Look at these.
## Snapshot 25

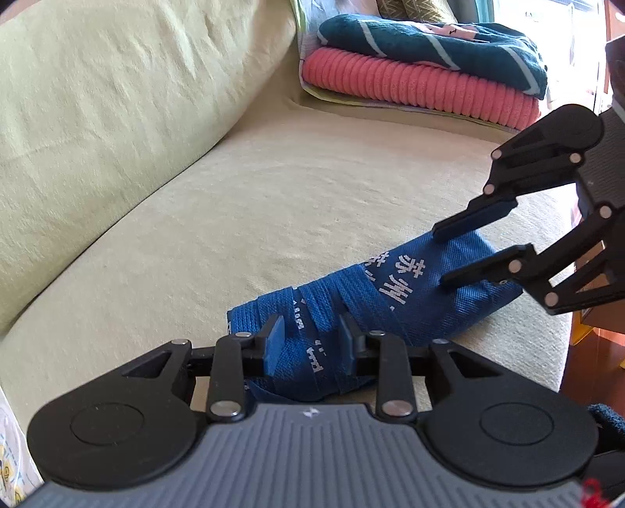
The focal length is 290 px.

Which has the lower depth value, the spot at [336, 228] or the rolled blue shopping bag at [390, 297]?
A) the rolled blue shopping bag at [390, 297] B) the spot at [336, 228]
A) the rolled blue shopping bag at [390, 297]

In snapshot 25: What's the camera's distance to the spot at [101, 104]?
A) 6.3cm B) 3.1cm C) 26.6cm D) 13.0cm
C) 26.6cm

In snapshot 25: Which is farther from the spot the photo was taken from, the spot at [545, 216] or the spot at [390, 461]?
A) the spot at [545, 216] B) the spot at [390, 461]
A) the spot at [545, 216]

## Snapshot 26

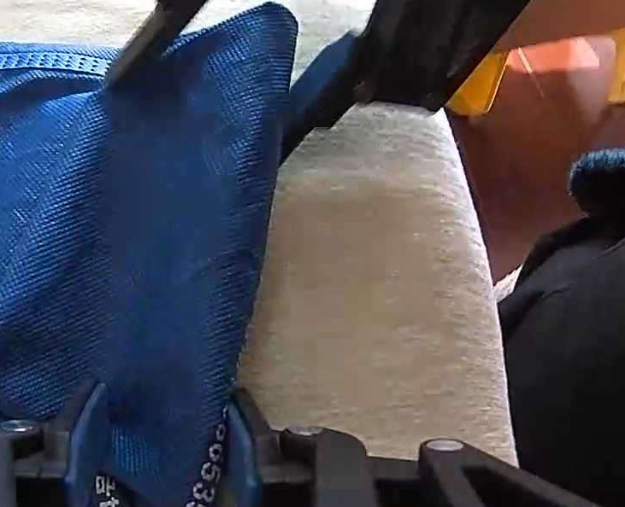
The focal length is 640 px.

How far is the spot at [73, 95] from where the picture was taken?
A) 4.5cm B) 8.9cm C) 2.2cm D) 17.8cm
D) 17.8cm

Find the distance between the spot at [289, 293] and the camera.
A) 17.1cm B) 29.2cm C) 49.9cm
A) 17.1cm

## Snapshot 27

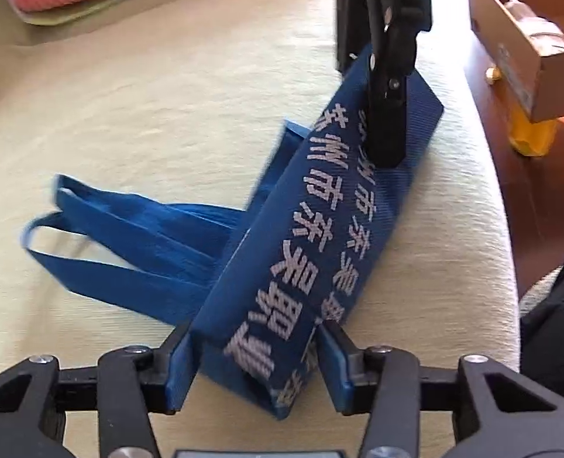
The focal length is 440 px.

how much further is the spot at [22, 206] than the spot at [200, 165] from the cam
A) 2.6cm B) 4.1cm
B) 4.1cm

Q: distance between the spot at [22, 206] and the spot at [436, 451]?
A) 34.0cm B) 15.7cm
A) 34.0cm

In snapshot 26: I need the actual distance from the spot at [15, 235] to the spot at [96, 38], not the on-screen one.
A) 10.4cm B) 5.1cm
A) 10.4cm

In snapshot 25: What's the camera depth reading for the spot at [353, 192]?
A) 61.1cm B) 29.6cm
B) 29.6cm

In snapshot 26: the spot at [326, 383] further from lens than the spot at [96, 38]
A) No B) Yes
A) No

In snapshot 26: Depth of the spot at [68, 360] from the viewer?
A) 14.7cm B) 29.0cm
A) 14.7cm

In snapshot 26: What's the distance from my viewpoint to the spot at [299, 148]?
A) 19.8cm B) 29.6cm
A) 19.8cm

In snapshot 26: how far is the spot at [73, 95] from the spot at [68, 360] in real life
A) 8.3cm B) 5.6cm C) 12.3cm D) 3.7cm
A) 8.3cm

